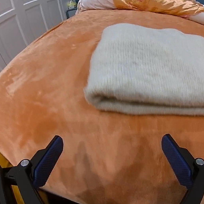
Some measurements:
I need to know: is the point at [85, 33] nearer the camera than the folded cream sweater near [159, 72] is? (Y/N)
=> N
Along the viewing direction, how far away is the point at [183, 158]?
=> 0.064 m
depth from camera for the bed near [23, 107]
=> 0.193 m
